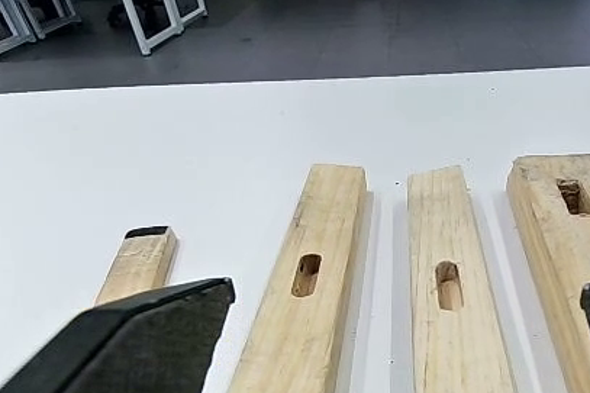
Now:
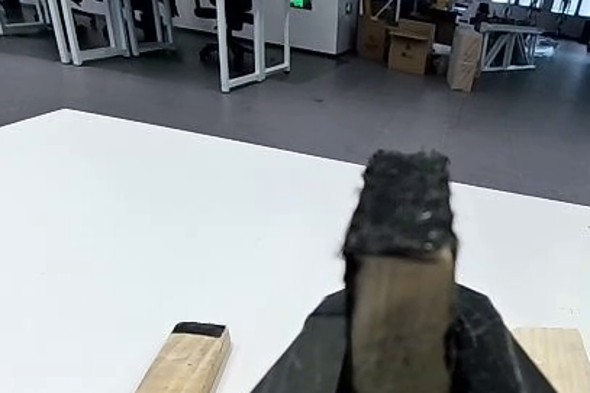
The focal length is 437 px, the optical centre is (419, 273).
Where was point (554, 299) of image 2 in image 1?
[454, 154]
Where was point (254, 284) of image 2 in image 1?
[190, 196]
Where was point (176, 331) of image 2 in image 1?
[128, 237]
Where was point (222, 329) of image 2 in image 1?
[165, 228]
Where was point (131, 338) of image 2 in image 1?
[96, 253]
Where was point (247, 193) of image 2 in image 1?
[170, 128]
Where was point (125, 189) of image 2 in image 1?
[59, 148]
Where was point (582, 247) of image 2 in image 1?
[483, 107]
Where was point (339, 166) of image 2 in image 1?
[253, 86]
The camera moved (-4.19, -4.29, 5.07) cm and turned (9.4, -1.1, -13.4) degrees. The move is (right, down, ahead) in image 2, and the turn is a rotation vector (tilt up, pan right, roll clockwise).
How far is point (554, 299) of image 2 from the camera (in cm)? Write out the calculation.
Match in image 1: (454, 154)
Lens distortion: small
With the camera's turn undone = (454, 154) rotated by (-9.4, 1.1, 13.4) degrees = (479, 239)
Shift in x = 479 - 554 = -75 px
Pixels from centre = 479 - 419 = 60 px
Depth = (focal length * move right - pixels from centre * move ahead) / shift = (437 * (-4.19) - 60 * 5.07) / (-75) = (-1831.03 - 304.2) / (-75) = -2135.23 / (-75) = 28.5 cm
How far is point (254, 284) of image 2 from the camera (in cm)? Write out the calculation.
Match in image 1: (190, 196)
Lens distortion: small
With the camera's turn undone = (190, 196) rotated by (-9.4, 1.1, 13.4) degrees = (221, 220)
Shift in y = 220 - 284 = -64 px
Pixels from centre = 220 - 273 = -53 px
Depth = (focal length * move down - pixels from centre * move ahead) / shift = (437 * (-4.29) - (-53) * 5.07) / (-64) = (-1874.73 - (-268.71)) / (-64) = -1606.02 / (-64) = 25.1 cm
